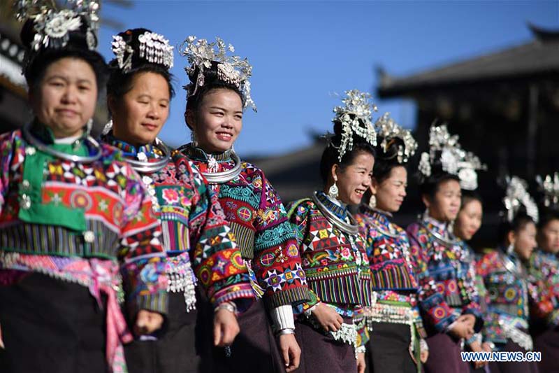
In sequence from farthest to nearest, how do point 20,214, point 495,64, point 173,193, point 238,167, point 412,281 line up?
point 495,64, point 412,281, point 238,167, point 173,193, point 20,214

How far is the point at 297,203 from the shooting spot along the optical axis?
179 inches

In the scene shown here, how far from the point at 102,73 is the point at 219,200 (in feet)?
3.37

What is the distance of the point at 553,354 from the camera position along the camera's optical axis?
6.91 m

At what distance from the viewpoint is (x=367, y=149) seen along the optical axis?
4633 mm

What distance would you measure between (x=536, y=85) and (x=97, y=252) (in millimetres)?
17229

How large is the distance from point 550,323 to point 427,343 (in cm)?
211

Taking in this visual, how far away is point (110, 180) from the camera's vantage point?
9.38 feet

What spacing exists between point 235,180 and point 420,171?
96.2 inches

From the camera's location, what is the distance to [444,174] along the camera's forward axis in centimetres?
589

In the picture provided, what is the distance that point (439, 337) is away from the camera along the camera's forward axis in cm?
531

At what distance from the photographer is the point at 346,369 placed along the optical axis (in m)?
4.27

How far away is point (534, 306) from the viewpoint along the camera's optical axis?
6910mm

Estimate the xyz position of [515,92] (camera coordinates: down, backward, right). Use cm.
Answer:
(-229, -1912, 571)

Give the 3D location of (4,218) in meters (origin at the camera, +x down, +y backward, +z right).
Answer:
(0.11, -2.72, -0.95)

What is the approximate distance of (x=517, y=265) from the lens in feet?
21.8

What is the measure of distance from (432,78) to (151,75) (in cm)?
1929

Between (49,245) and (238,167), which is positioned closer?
(49,245)

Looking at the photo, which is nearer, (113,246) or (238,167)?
(113,246)

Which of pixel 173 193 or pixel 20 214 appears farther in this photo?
pixel 173 193

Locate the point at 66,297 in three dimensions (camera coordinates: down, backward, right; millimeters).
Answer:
(378, -2703, -731)

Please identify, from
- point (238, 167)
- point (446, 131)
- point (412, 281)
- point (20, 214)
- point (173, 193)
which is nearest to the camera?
point (20, 214)

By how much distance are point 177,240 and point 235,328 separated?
0.42m
